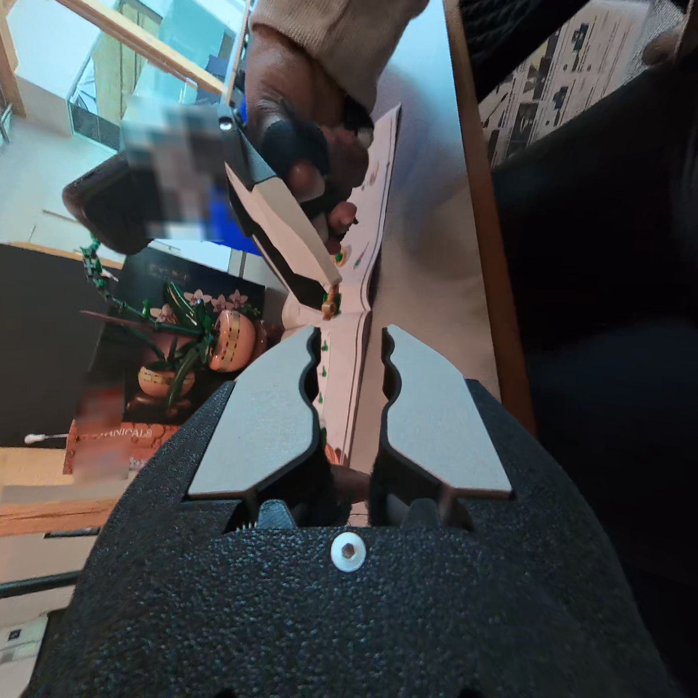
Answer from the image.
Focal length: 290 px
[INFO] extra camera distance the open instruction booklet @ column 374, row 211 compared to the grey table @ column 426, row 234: 6.2 cm
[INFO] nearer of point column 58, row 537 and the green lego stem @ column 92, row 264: the green lego stem @ column 92, row 264
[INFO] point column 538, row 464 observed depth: 6.8 cm
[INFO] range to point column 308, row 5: 16.2 cm
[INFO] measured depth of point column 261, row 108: 15.9 cm
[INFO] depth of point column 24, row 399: 39.9 cm
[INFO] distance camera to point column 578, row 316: 23.5 cm
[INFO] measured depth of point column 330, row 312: 14.2 cm
